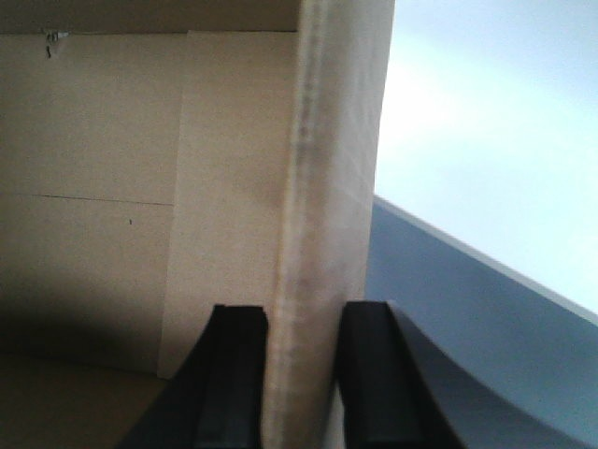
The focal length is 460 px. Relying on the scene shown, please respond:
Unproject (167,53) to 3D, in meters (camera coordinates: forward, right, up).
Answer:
(0.355, -0.100, 0.116)

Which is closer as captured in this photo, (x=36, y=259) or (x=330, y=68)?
(x=330, y=68)

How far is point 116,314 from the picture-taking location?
360 mm

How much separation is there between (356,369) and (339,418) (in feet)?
0.136

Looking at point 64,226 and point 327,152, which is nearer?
point 327,152

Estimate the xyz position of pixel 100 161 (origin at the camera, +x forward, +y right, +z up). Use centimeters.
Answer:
(36.3, -15.4, 3.5)

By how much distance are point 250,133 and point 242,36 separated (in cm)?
7.0

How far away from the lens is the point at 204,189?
344 millimetres

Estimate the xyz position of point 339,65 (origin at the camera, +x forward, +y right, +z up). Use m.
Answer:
(0.087, 0.007, 0.026)

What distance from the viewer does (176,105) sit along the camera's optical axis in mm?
351

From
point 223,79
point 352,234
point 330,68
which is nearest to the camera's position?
point 330,68

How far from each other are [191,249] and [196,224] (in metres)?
0.018

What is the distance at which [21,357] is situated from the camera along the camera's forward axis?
37.2 centimetres

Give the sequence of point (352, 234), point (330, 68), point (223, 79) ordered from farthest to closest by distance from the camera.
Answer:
1. point (223, 79)
2. point (352, 234)
3. point (330, 68)

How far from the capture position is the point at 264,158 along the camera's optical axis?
1.098 feet

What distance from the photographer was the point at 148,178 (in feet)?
1.164

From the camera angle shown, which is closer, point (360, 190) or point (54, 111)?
point (360, 190)

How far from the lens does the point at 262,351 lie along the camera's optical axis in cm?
9.4

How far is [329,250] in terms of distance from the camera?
9.1 centimetres

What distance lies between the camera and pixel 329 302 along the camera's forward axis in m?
0.094

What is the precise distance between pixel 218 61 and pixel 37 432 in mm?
262

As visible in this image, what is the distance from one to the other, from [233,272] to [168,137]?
0.369 ft

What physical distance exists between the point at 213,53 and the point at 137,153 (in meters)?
0.094
